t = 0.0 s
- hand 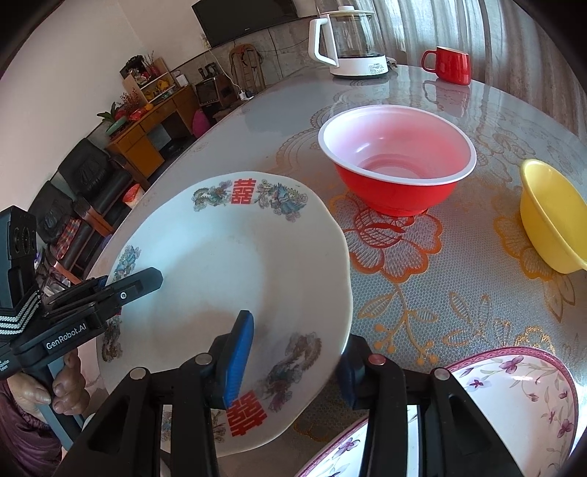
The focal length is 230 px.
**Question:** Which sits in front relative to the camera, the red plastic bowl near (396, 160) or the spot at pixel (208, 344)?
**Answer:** The spot at pixel (208, 344)

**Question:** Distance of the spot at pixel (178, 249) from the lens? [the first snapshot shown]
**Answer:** 176 millimeters

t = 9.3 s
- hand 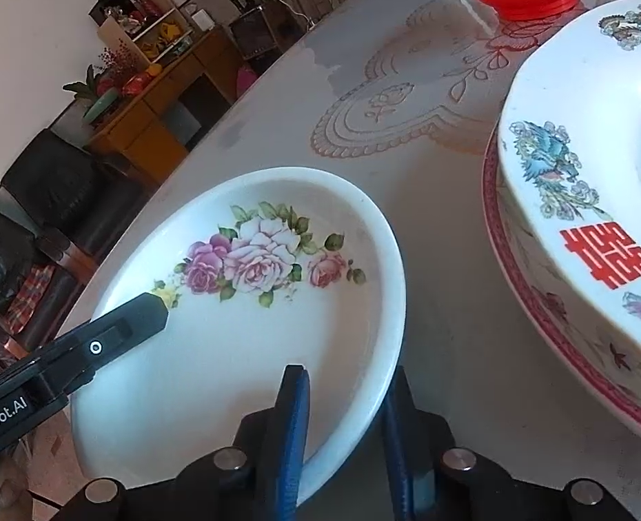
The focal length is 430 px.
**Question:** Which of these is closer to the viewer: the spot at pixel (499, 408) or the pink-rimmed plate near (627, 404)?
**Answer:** The pink-rimmed plate near (627, 404)

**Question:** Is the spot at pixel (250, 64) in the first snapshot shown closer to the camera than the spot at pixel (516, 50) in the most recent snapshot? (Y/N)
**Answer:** N

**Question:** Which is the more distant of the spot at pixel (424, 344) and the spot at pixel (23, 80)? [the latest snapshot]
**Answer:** The spot at pixel (23, 80)

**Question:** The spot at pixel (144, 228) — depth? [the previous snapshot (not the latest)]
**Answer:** 173 millimeters

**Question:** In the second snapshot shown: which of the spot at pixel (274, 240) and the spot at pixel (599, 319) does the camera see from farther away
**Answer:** The spot at pixel (274, 240)

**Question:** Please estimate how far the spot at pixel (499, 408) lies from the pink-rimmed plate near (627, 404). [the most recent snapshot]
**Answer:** 48 millimeters

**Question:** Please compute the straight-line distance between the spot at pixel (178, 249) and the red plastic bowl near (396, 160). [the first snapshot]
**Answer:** 207 millimeters

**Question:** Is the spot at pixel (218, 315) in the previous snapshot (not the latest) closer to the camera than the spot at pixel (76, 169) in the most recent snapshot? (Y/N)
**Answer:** Y

